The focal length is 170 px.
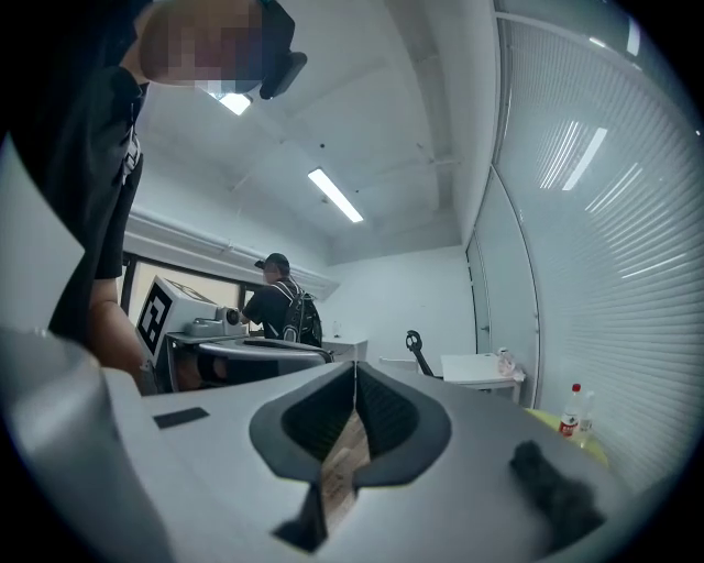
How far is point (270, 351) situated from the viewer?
114 millimetres

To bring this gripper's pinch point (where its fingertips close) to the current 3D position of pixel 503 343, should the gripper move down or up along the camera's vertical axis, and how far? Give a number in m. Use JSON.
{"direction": "down", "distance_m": 0.590}

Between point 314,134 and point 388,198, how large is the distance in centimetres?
184.2

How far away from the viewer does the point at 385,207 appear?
132.87 inches

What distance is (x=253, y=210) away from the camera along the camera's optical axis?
96.09 inches

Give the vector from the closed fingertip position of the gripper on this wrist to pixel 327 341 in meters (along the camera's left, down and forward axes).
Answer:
(0.571, 1.226, 3.178)

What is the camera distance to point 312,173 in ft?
5.719

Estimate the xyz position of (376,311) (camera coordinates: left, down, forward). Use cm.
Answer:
(-45.3, 67.5, 342.9)

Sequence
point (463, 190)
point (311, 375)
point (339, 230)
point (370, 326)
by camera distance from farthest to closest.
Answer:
point (339, 230)
point (370, 326)
point (463, 190)
point (311, 375)

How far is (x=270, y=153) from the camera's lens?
1.735m

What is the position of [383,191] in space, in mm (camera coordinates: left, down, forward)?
(-537, -1681, 2929)

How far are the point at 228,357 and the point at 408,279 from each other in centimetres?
339.3

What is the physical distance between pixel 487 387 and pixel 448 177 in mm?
3190

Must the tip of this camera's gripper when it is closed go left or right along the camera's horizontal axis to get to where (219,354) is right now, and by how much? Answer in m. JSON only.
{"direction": "left", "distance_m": 0.098}

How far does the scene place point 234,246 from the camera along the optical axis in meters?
1.798

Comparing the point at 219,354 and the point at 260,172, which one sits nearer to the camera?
the point at 219,354

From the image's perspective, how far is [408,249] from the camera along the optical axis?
134.67 inches

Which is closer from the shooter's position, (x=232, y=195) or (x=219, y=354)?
(x=219, y=354)

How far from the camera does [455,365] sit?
131.3 centimetres

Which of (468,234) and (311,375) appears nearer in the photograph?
(311,375)

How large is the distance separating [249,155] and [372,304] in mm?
3450

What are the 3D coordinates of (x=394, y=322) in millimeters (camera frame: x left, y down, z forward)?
(-785, 864, 3217)

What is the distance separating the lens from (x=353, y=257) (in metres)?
3.985

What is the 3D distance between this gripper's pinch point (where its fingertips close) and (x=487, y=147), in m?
1.815

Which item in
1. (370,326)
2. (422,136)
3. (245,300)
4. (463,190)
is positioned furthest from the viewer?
(370,326)

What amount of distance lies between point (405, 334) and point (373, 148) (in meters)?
3.247

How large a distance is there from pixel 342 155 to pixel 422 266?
2.472 m
